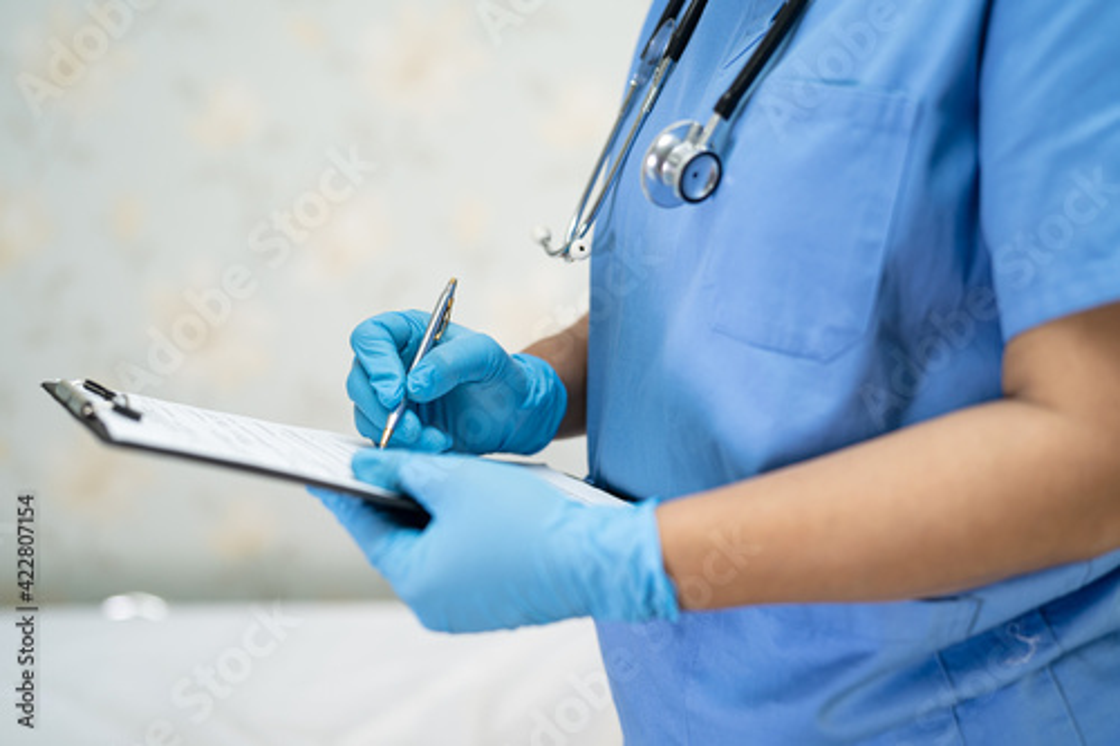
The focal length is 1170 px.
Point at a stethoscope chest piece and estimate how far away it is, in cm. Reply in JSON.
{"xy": [679, 166], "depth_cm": 59.6}
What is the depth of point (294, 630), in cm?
109.8
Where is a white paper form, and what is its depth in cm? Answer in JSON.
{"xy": [254, 444], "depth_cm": 58.7}
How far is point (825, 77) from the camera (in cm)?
59.5
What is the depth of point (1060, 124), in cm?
51.8
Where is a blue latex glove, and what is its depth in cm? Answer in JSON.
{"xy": [502, 545], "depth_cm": 58.1}
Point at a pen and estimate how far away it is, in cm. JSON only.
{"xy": [424, 350], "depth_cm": 77.4}
